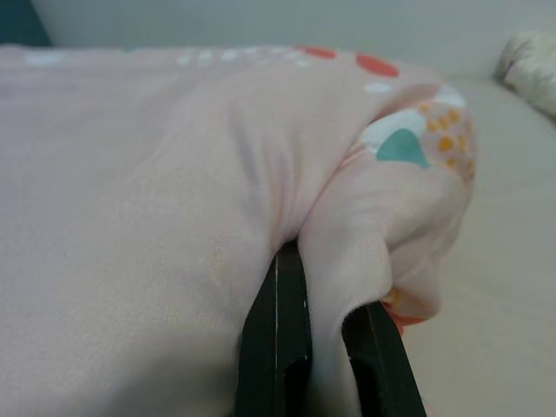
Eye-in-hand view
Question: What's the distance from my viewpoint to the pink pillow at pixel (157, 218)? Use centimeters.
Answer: 8.5 centimeters

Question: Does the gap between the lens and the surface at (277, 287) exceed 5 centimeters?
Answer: Yes

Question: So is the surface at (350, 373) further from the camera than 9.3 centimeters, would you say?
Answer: No

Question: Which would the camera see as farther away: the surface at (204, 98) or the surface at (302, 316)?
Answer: The surface at (204, 98)

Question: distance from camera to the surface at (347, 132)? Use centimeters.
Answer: 11.5 centimeters

